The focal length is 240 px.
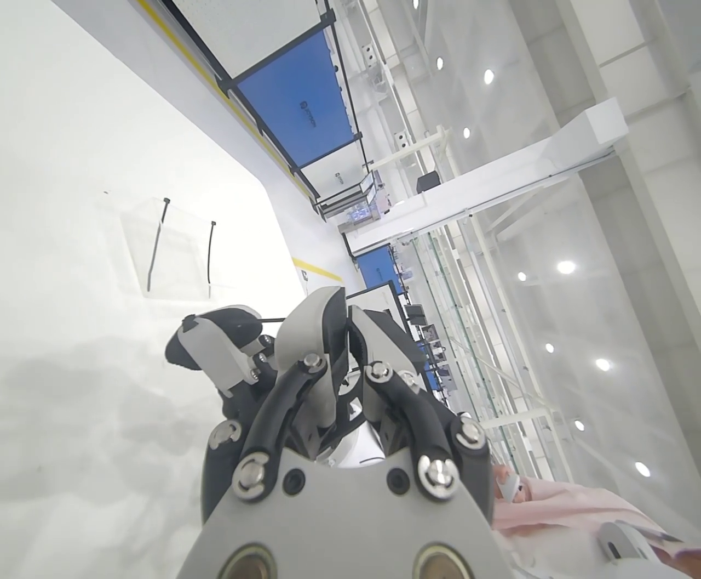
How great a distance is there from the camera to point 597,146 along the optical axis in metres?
1.96

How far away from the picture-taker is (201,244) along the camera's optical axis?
1.164 ft

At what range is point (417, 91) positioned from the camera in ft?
12.65

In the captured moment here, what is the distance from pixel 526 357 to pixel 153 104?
4.92 m

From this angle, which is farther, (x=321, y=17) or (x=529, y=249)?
(x=529, y=249)

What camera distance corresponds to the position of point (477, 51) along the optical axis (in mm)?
3005

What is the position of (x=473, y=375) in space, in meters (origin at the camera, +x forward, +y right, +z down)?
(4.473, 2.468, 1.572)

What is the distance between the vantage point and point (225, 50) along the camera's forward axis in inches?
66.88

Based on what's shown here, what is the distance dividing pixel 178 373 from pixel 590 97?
3.57 meters

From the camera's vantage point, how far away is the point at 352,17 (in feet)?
11.13

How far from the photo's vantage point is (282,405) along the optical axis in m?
0.07

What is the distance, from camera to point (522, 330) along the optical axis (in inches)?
152.74

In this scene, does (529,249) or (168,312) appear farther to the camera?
(529,249)

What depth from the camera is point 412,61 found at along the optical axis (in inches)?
149.94

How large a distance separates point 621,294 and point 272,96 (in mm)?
3822

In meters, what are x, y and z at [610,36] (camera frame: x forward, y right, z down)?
(1.934, 2.155, -2.009)

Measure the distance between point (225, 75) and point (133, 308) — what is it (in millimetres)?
2401

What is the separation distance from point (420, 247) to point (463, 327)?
165.0cm

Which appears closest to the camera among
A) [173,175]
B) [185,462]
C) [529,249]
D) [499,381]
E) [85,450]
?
[85,450]

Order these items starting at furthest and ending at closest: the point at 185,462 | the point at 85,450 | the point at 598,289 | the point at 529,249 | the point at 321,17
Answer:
the point at 529,249
the point at 598,289
the point at 321,17
the point at 185,462
the point at 85,450

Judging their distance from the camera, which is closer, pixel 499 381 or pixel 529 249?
pixel 529 249

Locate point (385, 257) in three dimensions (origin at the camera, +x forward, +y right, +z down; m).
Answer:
(4.144, 0.787, -0.539)

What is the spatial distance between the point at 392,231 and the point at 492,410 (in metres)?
3.68
